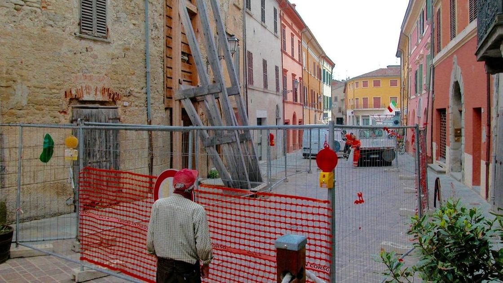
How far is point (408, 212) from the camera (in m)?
6.520
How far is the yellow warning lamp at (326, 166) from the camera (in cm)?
368.0
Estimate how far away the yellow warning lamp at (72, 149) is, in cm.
580.5
